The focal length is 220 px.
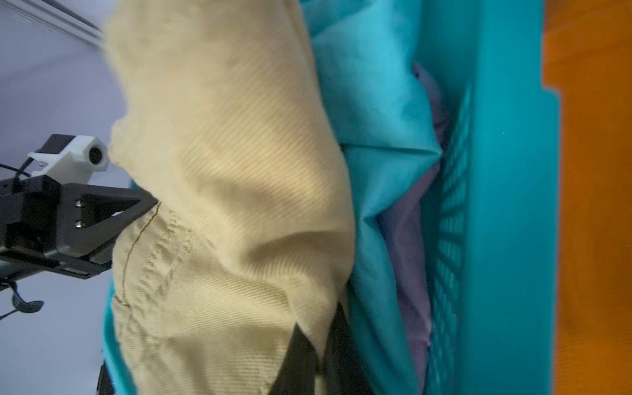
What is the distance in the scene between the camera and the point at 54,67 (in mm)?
451

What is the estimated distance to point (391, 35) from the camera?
7.4 cm

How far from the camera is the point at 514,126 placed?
0.206 ft

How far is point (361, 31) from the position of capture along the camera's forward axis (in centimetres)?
7.7

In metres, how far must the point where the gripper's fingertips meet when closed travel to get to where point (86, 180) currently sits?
0.301

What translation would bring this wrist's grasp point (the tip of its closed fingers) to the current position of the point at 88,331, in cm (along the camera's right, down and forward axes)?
(-52.3, 24.4, 41.4)

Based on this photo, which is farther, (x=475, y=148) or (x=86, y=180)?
(x=86, y=180)

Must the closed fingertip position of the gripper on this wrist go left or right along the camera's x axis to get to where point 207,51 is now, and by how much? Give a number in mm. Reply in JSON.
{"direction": "left", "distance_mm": 28}

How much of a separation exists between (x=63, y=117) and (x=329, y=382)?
69.7 centimetres

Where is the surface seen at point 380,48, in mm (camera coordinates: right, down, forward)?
(22, -47, 76)

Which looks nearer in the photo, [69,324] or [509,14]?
[509,14]

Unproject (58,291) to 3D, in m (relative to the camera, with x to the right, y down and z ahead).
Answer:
(-0.550, 0.192, 0.474)

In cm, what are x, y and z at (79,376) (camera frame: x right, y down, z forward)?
(-54.0, 39.0, 50.8)

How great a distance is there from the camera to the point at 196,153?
0.209 feet

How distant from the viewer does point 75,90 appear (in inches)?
18.68

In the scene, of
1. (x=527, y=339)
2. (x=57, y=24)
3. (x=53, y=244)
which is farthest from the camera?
(x=57, y=24)

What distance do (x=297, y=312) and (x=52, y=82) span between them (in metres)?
0.696

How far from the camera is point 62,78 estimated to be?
0.459m

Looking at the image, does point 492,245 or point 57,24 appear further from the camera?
point 57,24

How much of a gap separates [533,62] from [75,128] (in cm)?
71.9

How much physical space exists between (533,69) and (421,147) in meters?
0.034

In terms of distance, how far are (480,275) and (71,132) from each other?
2.352 feet

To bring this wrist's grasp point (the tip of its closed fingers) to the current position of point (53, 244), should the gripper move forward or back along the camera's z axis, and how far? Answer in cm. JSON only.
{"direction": "forward", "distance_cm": 8.1}

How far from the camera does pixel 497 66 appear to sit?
6.6 centimetres

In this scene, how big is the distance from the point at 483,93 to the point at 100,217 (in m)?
0.305

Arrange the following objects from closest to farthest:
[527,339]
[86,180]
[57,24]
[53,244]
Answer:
[527,339]
[53,244]
[86,180]
[57,24]

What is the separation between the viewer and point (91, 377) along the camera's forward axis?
0.523 m
